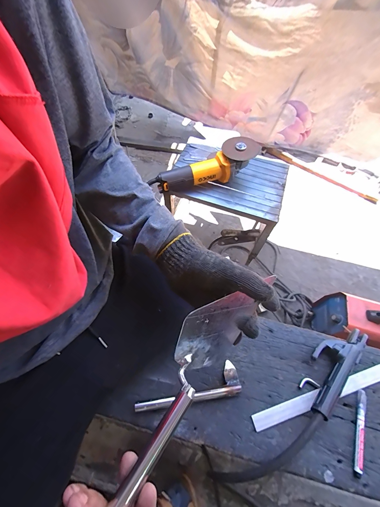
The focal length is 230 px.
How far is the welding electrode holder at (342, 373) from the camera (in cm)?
43.7
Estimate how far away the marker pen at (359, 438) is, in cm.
40.6
